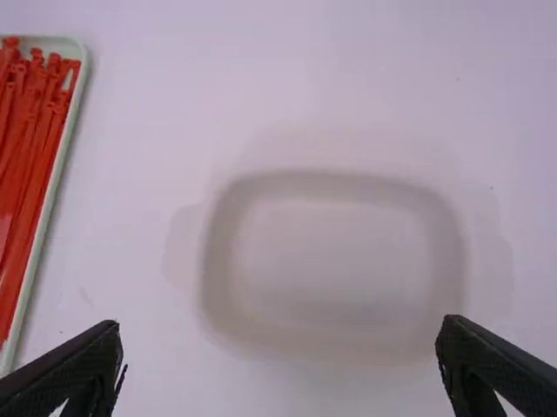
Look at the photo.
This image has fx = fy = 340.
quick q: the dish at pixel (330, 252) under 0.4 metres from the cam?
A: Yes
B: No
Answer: A
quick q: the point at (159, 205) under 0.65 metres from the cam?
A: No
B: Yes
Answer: B
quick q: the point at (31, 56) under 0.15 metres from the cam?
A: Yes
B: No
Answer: B
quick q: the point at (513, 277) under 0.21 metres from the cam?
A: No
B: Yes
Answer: A
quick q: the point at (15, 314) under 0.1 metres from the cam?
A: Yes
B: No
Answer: B
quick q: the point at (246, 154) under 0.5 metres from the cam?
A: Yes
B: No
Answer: A
